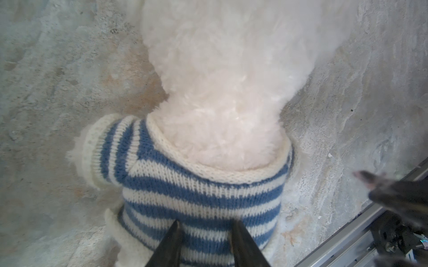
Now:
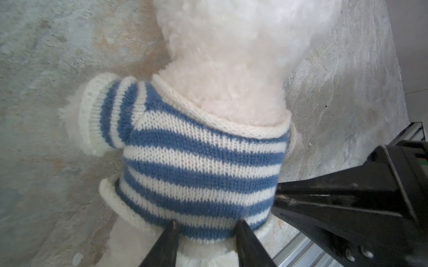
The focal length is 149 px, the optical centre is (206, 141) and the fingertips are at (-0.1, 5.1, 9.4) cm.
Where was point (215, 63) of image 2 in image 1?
[203, 110]
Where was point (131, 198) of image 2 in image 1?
[131, 229]
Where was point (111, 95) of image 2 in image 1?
[109, 140]
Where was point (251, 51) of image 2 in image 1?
[240, 94]
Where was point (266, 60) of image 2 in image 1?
[257, 101]
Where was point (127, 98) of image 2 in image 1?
[122, 145]
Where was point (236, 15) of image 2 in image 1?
[221, 62]
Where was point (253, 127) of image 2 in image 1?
[241, 174]
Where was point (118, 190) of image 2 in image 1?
[121, 219]
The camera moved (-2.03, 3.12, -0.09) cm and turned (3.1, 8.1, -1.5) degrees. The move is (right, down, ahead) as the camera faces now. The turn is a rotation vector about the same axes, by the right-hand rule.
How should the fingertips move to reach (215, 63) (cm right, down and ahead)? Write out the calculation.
Match in image 1: (203, 110)
Lens distortion: small
Corrected for the turn = (203, 110) rotated by (-3.1, -8.1, 1.5) degrees = (183, 118)
Parallax in y = 118 - 63 = 55 px
Pixels from centre = 118 - 141 = -23 px
Depth = (focal length × move down - pixels from centre × move ahead) / parallax = (149 × 3.12 - (-23) × (-0.09)) / 55 = (464.88 - 2.07) / 55 = 462.81 / 55 = 8.4 cm
Right of the camera ≈ 0.5 cm
Down from the camera ≈ -4.1 cm
Offset = (right, down, depth) - fingertips = (0.5, -4.1, 8.4) - (-0.1, 5.1, 9.4) = (0.6, -9.2, -1.0) cm
Between the fingers? no
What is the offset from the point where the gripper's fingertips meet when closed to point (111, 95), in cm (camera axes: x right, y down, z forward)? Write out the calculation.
Match in image 1: (109, 140)
Lens distortion: small
Corrected for the turn = (109, 140) rotated by (-3.1, -8.1, 1.5) degrees = (76, 145)
Parallax in y = 145 - 95 = 50 px
Pixels from centre = 145 - 141 = 4 px
Depth = (focal length × move down - pixels from centre × move ahead) / parallax = (149 × 3.12 - 4 × (-0.09)) / 50 = (464.88 - (-0.36)) / 50 = 465.24 / 50 = 9.3 cm
Right of the camera ≈ -5.9 cm
Down from the camera ≈ -2.7 cm
Offset = (right, down, depth) - fingertips = (-5.9, -2.7, 9.3) - (-0.1, 5.1, 9.4) = (-5.8, -7.8, -0.1) cm
Between the fingers? no
